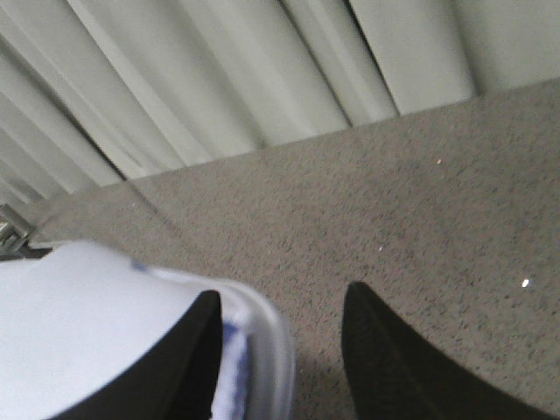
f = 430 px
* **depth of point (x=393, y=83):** 21.3 in
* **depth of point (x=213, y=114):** 28.1 in
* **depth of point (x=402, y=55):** 20.0 in
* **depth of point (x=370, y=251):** 16.5 in
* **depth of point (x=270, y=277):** 18.5 in
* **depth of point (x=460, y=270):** 13.8 in
